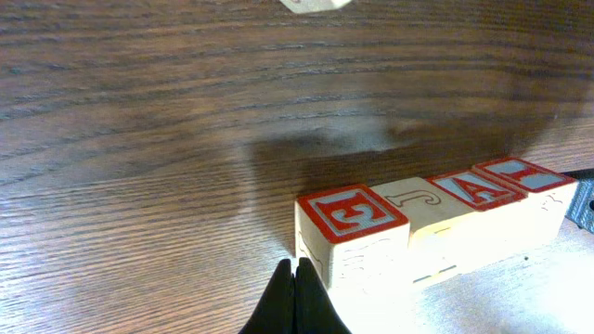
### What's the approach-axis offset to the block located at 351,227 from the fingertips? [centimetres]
0.7

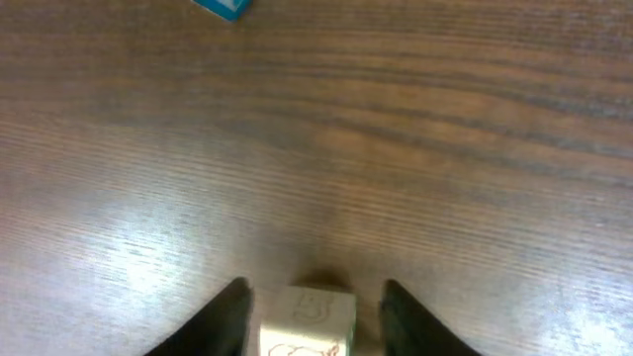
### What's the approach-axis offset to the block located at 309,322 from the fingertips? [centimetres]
0.7

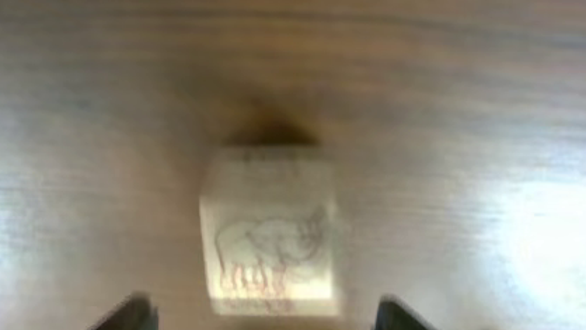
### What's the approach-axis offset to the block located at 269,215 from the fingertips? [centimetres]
2.1

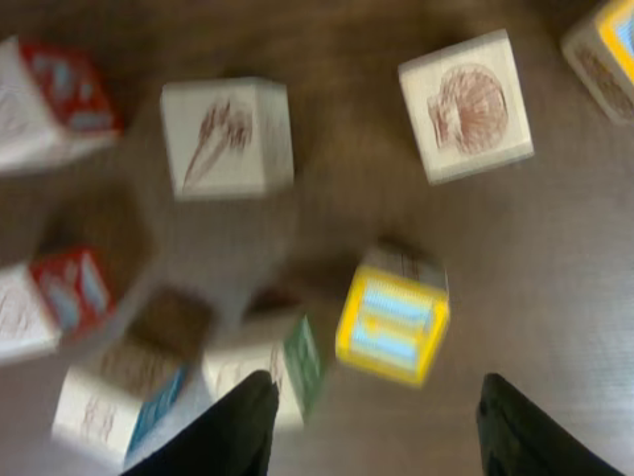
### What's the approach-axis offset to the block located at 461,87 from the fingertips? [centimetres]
4.8

